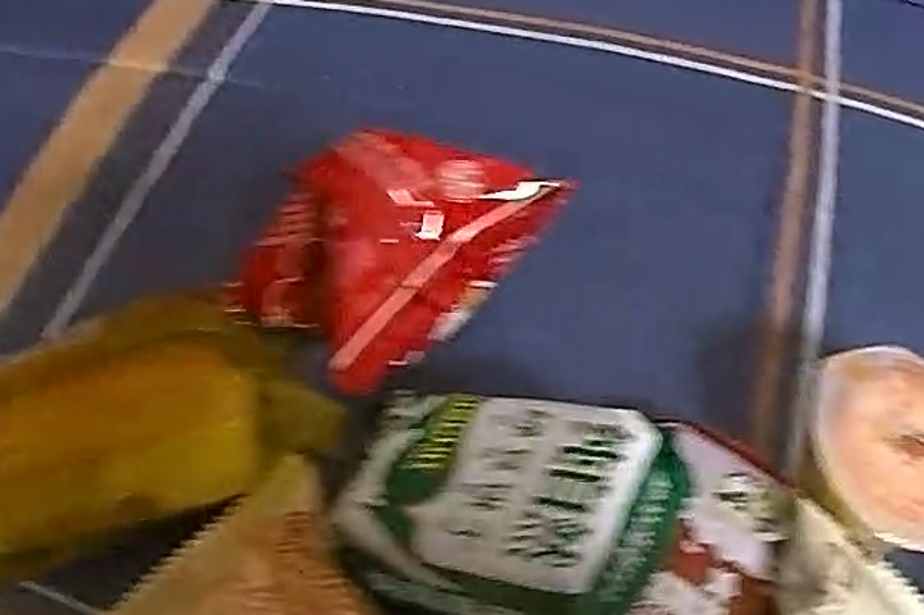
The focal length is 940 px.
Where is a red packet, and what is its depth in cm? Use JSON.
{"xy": [393, 235], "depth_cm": 20.1}
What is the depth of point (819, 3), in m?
0.282
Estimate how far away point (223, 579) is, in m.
0.182
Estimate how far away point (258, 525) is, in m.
0.190
